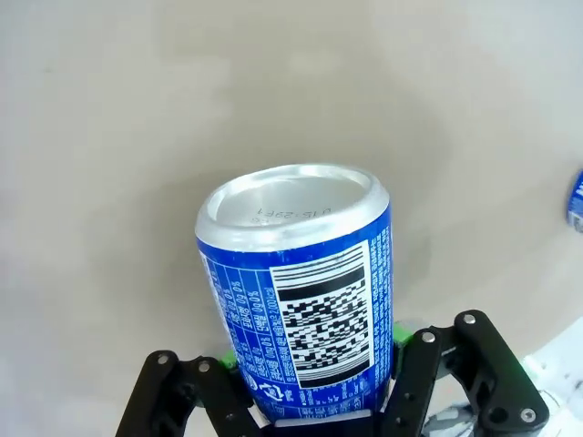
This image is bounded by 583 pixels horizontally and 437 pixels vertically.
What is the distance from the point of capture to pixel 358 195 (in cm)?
8.6

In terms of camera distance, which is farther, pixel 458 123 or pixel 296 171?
pixel 458 123

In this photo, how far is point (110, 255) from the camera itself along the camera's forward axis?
0.416ft

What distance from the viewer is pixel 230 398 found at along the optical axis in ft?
0.297

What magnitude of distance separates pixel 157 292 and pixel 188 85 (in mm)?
90

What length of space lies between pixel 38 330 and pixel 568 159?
1.082 ft

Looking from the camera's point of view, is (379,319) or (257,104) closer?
(379,319)

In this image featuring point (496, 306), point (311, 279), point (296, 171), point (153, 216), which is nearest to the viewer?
point (311, 279)

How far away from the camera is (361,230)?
77 mm

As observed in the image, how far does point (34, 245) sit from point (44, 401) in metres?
0.139

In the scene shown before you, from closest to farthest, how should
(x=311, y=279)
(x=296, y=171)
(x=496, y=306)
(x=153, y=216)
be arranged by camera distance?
(x=311, y=279), (x=296, y=171), (x=153, y=216), (x=496, y=306)

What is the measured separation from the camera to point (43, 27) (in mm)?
80

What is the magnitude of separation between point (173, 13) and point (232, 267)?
0.087 meters

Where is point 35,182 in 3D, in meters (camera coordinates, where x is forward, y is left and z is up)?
(0.106, 0.106, 0.017)

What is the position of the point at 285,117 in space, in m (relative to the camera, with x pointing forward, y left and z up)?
(0.116, 0.003, 0.039)

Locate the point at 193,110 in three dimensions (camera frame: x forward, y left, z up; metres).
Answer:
(0.109, 0.035, 0.040)

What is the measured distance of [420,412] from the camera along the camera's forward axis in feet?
0.241

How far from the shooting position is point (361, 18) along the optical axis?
0.104 metres

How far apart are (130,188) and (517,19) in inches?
7.53

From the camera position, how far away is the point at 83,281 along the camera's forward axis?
13.0 cm

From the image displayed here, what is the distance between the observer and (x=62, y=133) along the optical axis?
0.330ft

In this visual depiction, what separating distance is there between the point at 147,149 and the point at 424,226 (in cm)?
12.7

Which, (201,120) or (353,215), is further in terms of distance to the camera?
(201,120)
